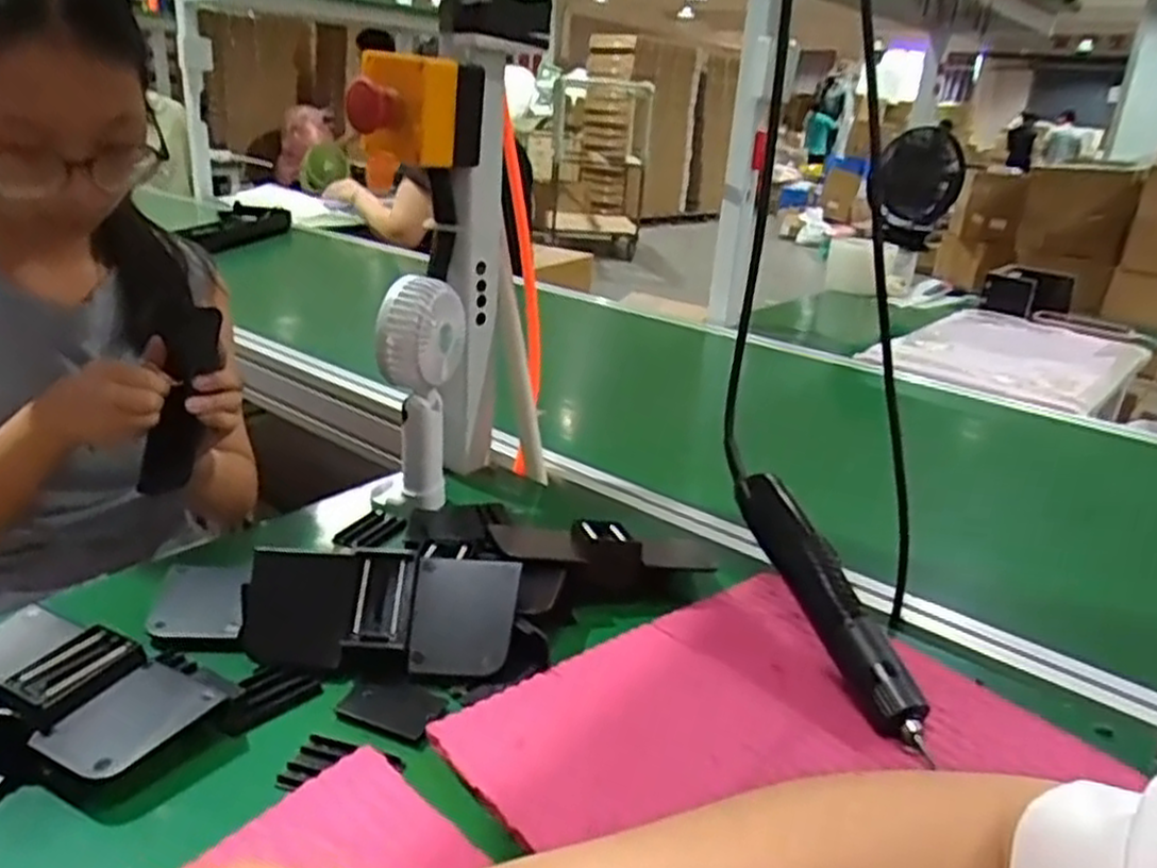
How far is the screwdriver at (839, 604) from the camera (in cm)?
53.7
